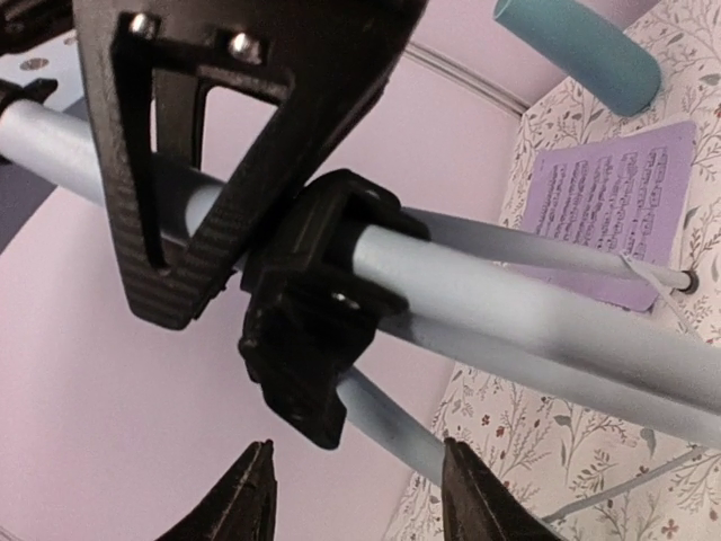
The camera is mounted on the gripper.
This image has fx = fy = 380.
Quick check: how far is the spot at 568,313 from the spot at 641,510?
A. 57.4 centimetres B. 28.8 centimetres
Answer:
B.
What's the depth of the spot at 91,309 in this frame?
A. 25.8 centimetres B. 50.3 centimetres
Answer:
B.
What's the camera's distance to the spot at 568,313?
A. 1.6 centimetres B. 10.8 centimetres C. 3.1 centimetres D. 5.8 centimetres
Answer:
D.
is the spot at 462,284 further away than 13 centimetres from cam
A. No B. Yes
Answer:
A.
What's the distance from my viewpoint to the spot at 641,510?
A. 19.5 centimetres B. 11.9 centimetres C. 7.3 centimetres
Answer:
A.
Which one is closer up, the spot at 439,95 or the spot at 67,123?
A. the spot at 439,95 B. the spot at 67,123
Answer:
B.
Find the real distance, not the image one, between the spot at 67,123 and the spot at 56,173.
Answer:
1.3 centimetres
